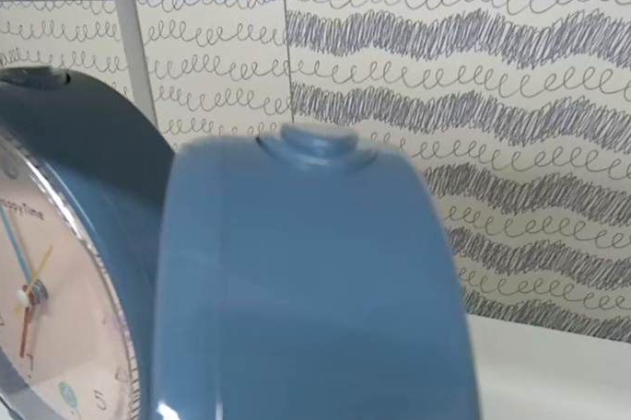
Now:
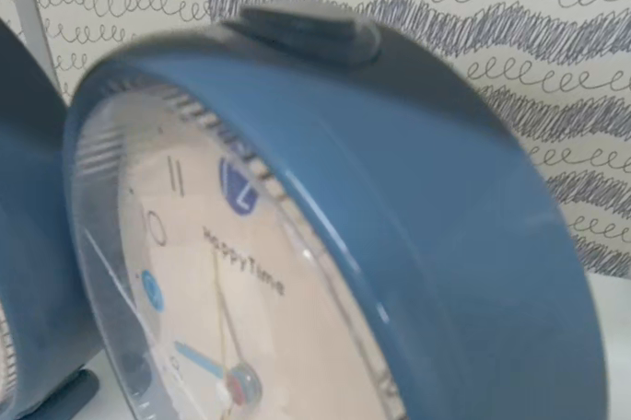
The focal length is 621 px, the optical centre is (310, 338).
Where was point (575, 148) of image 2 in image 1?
out of view
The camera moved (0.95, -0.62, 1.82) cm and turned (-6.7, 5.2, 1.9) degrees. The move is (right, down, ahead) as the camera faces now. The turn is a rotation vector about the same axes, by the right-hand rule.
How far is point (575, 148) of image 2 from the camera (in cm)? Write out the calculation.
In image 1: out of view, so can't triangulate
Estimated depth ≈ 48.7 cm
